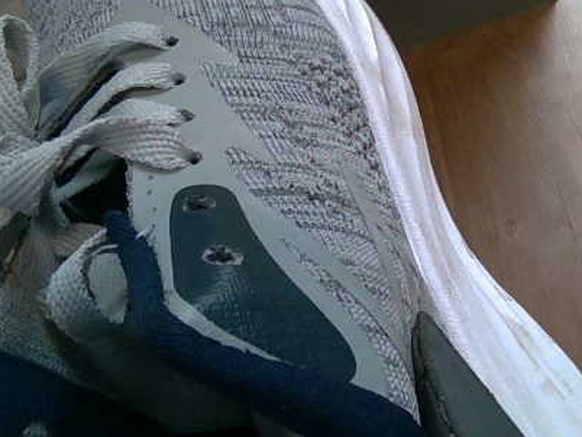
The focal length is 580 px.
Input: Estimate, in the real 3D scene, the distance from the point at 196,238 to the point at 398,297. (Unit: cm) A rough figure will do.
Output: Looks like 3 centimetres.
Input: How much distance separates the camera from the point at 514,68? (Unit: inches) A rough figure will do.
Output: Roughly 27 inches from the viewpoint.
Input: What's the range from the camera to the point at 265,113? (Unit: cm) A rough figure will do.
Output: The depth is 11 centimetres.
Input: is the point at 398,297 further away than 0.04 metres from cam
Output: Yes.
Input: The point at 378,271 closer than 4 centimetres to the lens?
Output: No.
